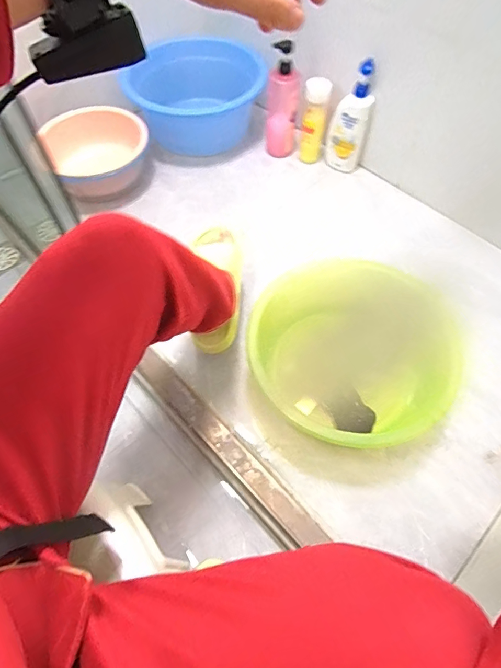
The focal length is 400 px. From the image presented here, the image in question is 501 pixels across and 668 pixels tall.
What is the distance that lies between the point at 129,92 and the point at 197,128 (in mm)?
218

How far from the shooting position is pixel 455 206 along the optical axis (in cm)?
107.2

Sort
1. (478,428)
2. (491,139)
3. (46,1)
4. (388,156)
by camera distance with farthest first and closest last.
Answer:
(388,156), (491,139), (478,428), (46,1)

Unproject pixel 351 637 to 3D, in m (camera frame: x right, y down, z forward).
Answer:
(0.064, 0.191, 0.254)

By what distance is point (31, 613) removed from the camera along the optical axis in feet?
0.999

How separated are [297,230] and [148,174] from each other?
1.381ft

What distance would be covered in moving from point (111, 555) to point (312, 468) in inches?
14.86

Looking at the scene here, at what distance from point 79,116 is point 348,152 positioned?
2.427 feet

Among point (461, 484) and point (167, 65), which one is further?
point (167, 65)

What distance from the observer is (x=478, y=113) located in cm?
94.7

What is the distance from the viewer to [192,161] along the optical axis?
1.173m

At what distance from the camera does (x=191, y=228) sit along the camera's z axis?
1044mm

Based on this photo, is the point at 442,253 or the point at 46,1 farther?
the point at 442,253

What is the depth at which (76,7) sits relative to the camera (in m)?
0.231

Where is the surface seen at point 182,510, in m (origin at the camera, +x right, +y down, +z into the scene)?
(-0.116, 0.304, 0.694)

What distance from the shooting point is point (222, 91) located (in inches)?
52.04

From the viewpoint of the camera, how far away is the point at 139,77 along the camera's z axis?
1141 millimetres

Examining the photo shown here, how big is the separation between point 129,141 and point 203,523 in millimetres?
983

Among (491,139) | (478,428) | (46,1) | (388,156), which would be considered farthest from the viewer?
(388,156)

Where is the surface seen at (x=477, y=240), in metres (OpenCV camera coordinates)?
(0.592, -0.244, 1.051)

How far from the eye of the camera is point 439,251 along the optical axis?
99.2 cm

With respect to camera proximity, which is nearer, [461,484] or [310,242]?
[461,484]

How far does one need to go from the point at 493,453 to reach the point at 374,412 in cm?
23.3
